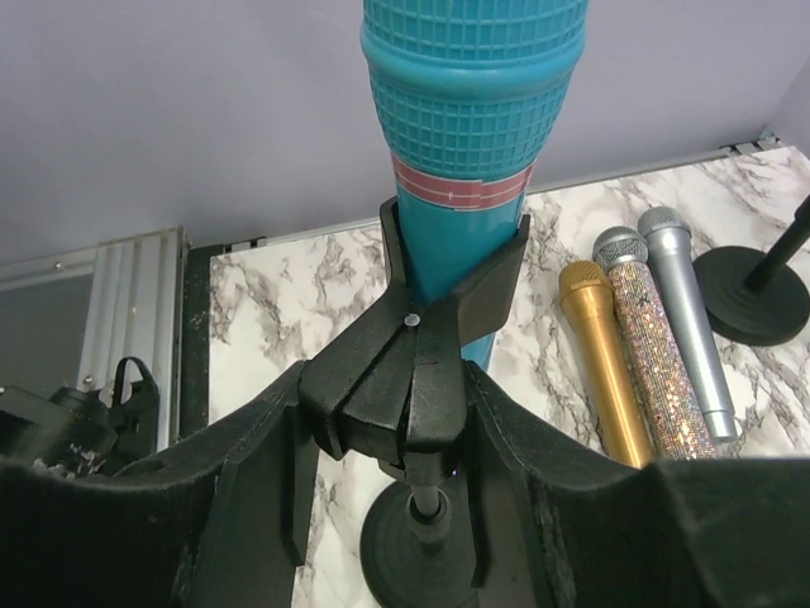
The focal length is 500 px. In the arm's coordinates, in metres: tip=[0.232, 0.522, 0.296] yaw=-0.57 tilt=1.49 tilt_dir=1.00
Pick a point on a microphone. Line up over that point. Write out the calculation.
Microphone: pixel (475, 101)
Going straight down, the gripper lands at: (388, 372)
Gap right in the picture ≈ 0.022 m
Gap up in the picture ≈ 0.013 m
Picture right, in the arm's axes = (cos(yaw), sin(yaw)) = (cos(-0.57), sin(-0.57)) = (0.842, -0.540)
Picture up, in the arm's axes = (-sin(yaw), cos(yaw)) = (0.540, 0.842)
Move = gap right · picture right + gap up · picture up = 0.022 · (0.842, -0.540) + 0.013 · (0.540, 0.842) = (0.026, -0.001) m
New position = tip + move = (0.232, 0.522) + (0.026, -0.001) = (0.258, 0.521) m
Distance to move = √(0.026² + (-0.001)²) = 0.026 m
Lined up before the move (within 0.02 m)? 0.026 ≥ 0.02, so no
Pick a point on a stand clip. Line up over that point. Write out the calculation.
Stand clip: pixel (408, 367)
Going straight down, the gripper lands at: (388, 372)
Gap right in the picture ≈ 0.007 m
Gap up in the picture ≈ -0.015 m
Picture right, in the arm's axes = (cos(yaw), sin(yaw)) = (cos(-0.57), sin(-0.57)) = (0.842, -0.540)
Picture up, in the arm's axes = (-sin(yaw), cos(yaw)) = (0.540, 0.842)
Move = gap right · picture right + gap up · picture up = 0.007 · (0.842, -0.540) + (-0.015) · (0.540, 0.842) = (-0.002, -0.016) m
New position = tip + move = (0.232, 0.522) + (-0.002, -0.016) = (0.230, 0.506) m
Distance to move = √((-0.002)² + (-0.016)²) = 0.016 m
Lined up before the move (within 0.02 m)? 0.016 < 0.02, so yes
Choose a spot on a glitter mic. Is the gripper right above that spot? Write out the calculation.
Glitter mic: pixel (658, 367)
Going straight down, the gripper lands at: (388, 372)
Gap right in the picture ≈ 0.202 m
Gap up in the picture ≈ 0.121 m
Picture right, in the arm's axes = (cos(yaw), sin(yaw)) = (cos(-0.57), sin(-0.57)) = (0.842, -0.540)
Picture up, in the arm's axes = (-sin(yaw), cos(yaw)) = (0.540, 0.842)
Move = gap right · picture right + gap up · picture up = 0.202 · (0.842, -0.540) + 0.121 · (0.540, 0.842) = (0.235, -0.007) m
New position = tip + move = (0.232, 0.522) + (0.235, -0.007) = (0.467, 0.515) m
Distance to move = √(0.235² + (-0.007)²) = 0.235 m
Lined up (within 0.02 m)? 0.235 ≥ 0.02, so no
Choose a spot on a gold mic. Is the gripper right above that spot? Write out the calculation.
Gold mic: pixel (605, 361)
Going straight down, the gripper lands at: (388, 372)
Gap right in the picture ≈ 0.162 m
Gap up in the picture ≈ 0.130 m
Picture right, in the arm's axes = (cos(yaw), sin(yaw)) = (cos(-0.57), sin(-0.57)) = (0.842, -0.540)
Picture up, in the arm's axes = (-sin(yaw), cos(yaw)) = (0.540, 0.842)
Move = gap right · picture right + gap up · picture up = 0.162 · (0.842, -0.540) + 0.130 · (0.540, 0.842) = (0.207, 0.022) m
New position = tip + move = (0.232, 0.522) + (0.207, 0.022) = (0.439, 0.544) m
Distance to move = √(0.207² + 0.022²) = 0.208 m
Lined up (within 0.02 m)? 0.208 ≥ 0.02, so no
